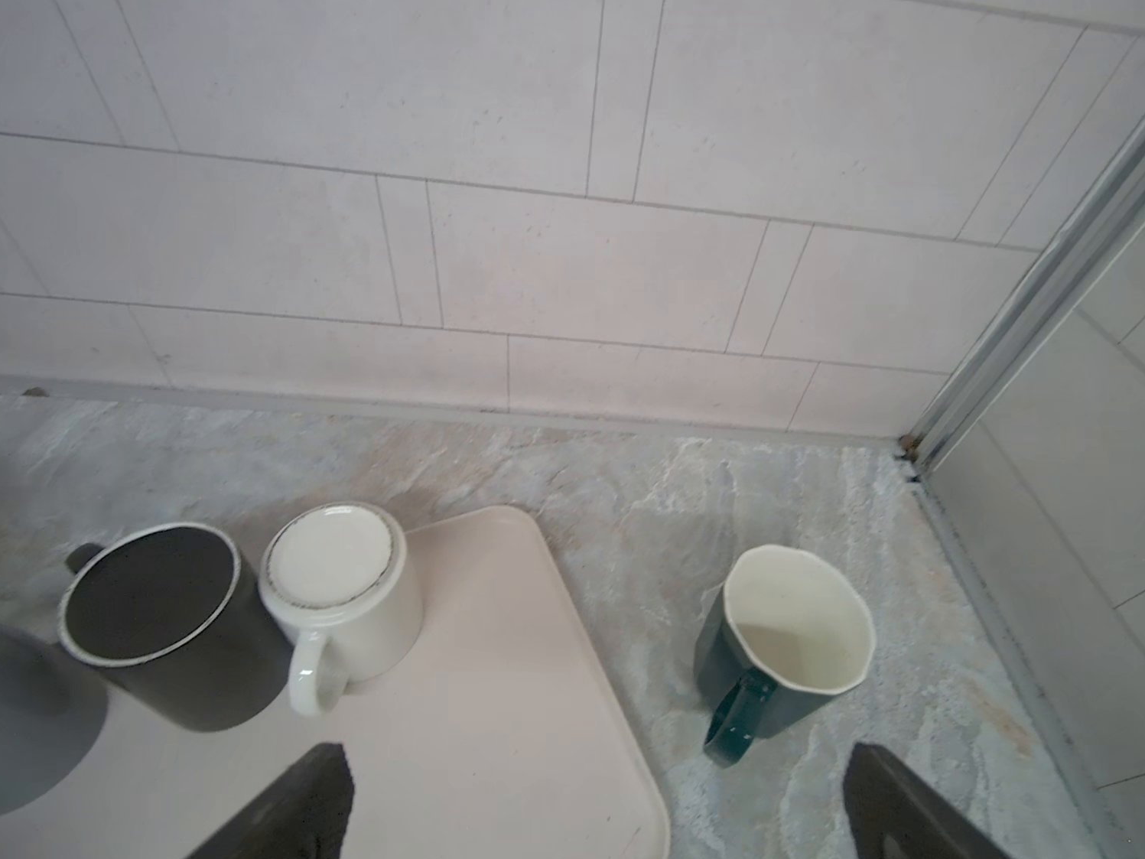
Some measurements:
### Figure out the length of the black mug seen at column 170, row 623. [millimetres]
120mm.

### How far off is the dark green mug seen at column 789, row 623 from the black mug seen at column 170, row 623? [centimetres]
33.4cm.

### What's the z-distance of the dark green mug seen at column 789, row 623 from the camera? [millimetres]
303mm.

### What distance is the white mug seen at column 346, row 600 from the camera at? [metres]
0.292m.

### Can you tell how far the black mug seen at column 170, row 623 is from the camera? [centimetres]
26.0cm.

